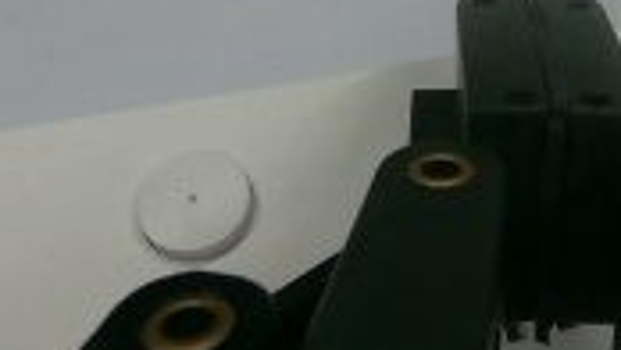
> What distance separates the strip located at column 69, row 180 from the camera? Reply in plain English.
Roughly 11.0 cm from the viewpoint.
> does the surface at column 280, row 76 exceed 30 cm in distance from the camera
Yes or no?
no
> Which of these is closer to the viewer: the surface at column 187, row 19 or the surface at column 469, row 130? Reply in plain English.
That's the surface at column 469, row 130.
